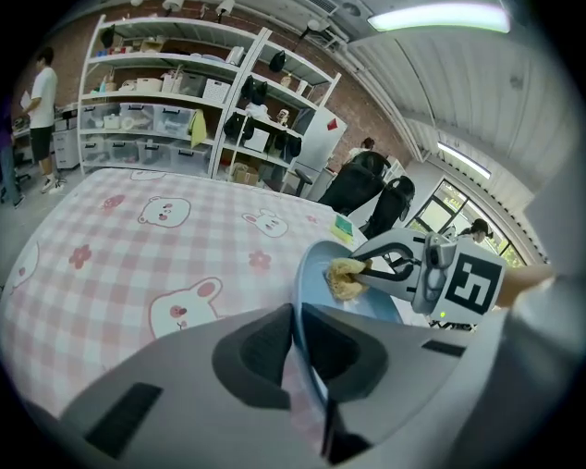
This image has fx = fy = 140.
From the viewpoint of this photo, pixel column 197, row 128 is 1.09 m away.
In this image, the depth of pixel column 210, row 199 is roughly 0.25 m.
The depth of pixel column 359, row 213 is 3.33 m.
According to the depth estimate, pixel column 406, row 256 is 0.17 m from the camera.
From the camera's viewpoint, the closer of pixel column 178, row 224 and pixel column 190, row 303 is pixel column 190, row 303.
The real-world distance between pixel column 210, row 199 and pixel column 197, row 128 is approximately 1.59 m.
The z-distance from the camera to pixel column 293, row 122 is 1.83 m.
